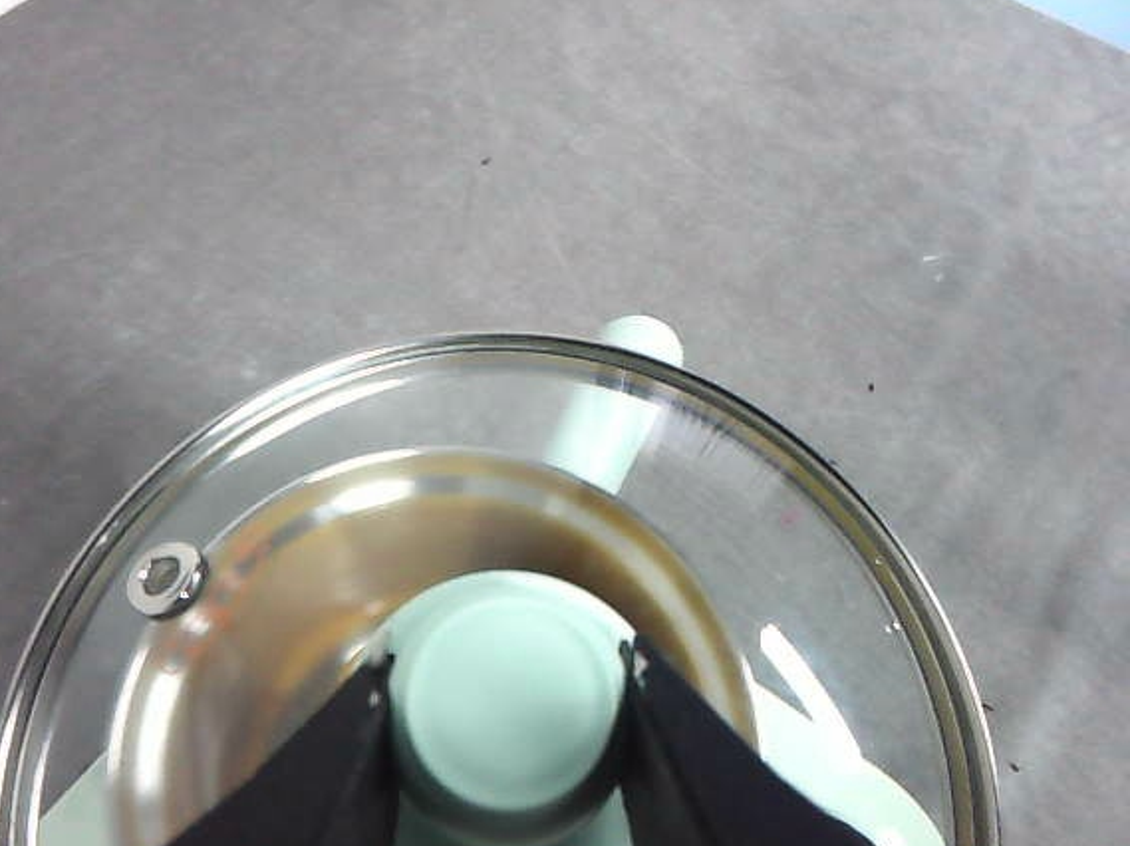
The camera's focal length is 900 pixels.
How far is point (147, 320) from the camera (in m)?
0.434
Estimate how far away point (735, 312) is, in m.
0.474
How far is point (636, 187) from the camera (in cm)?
51.0
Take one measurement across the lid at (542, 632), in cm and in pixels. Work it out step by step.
Actual size ≈ 15.4 cm
Endpoints: (36, 632), (950, 632)
Size in pixels = 950 - 36 = 914 px
